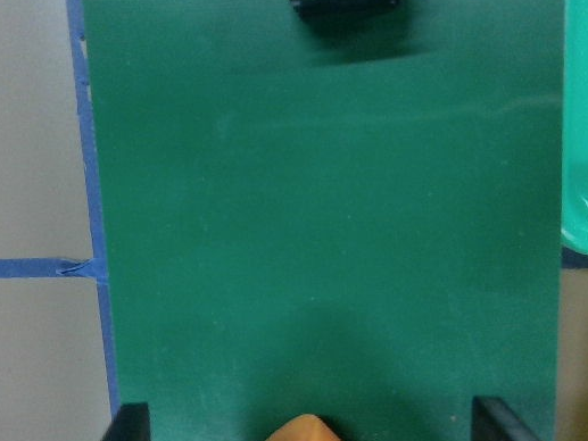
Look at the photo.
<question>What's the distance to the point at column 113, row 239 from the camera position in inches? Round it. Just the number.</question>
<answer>7</answer>
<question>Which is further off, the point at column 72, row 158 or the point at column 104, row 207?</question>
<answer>point at column 72, row 158</answer>
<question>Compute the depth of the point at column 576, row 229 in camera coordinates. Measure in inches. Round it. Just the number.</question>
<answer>8</answer>
